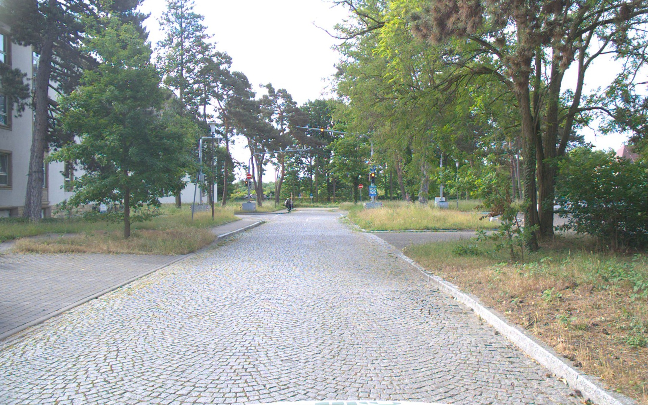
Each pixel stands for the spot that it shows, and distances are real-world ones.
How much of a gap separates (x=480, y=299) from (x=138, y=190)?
48.8 ft

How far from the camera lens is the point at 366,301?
825 cm

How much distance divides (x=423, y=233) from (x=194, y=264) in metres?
12.4

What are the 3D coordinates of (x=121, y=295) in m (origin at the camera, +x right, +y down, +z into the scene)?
(-3.59, 1.58, 9.41)

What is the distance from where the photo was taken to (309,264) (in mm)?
12754

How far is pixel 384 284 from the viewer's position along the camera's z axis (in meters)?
10.1

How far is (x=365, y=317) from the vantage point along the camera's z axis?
715 cm

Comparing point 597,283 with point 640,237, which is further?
point 640,237

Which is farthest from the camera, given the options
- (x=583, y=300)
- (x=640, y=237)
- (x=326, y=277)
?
(x=640, y=237)

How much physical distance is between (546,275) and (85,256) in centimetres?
1254

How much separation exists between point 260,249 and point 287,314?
9.43 meters

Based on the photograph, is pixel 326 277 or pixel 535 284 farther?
pixel 326 277

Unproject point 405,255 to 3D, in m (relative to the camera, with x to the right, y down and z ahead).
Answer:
(2.05, 1.44, 14.69)

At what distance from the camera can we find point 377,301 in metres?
8.16

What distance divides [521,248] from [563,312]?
224 inches

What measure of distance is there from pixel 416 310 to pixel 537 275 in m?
2.22

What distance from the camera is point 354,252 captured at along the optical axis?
15.7m

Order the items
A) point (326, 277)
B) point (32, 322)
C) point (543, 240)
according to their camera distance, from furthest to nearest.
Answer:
point (543, 240) → point (326, 277) → point (32, 322)

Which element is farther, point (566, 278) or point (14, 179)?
point (14, 179)

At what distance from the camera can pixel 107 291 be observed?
10008mm

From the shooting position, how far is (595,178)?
13.0 meters

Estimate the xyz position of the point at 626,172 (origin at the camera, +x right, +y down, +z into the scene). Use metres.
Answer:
(6.52, -0.55, 11.96)

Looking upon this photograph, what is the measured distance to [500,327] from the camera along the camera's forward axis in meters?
6.62
